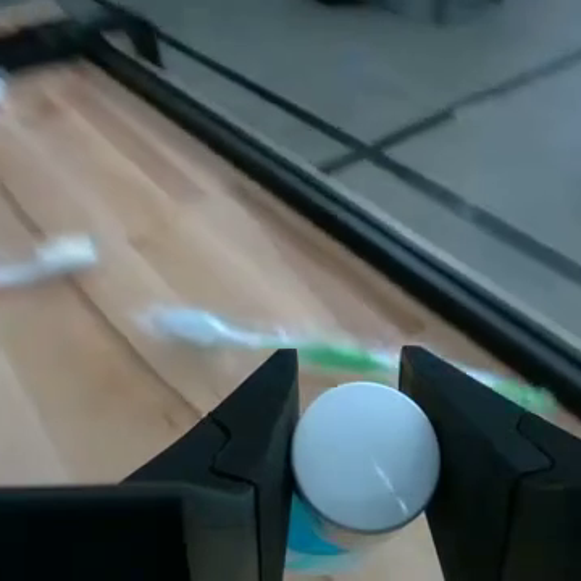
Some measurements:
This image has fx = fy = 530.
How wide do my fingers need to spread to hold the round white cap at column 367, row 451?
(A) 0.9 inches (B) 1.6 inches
(A) 0.9 inches
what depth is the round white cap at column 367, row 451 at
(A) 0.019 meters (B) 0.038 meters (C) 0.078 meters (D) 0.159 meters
(C) 0.078 meters
